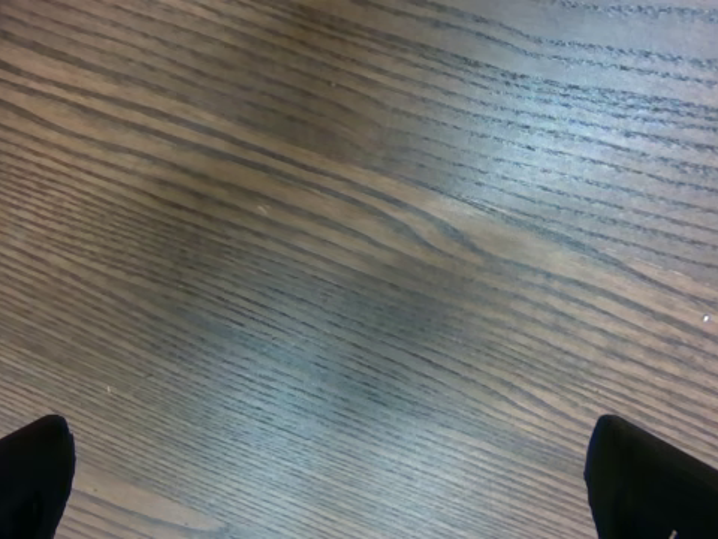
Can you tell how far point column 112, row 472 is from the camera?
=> 20.7 centimetres.
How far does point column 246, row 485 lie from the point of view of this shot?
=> 20.3 centimetres.
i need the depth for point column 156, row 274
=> 17.9 centimetres.
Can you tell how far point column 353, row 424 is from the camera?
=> 19.0 centimetres.
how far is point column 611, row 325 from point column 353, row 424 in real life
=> 9.9 centimetres.
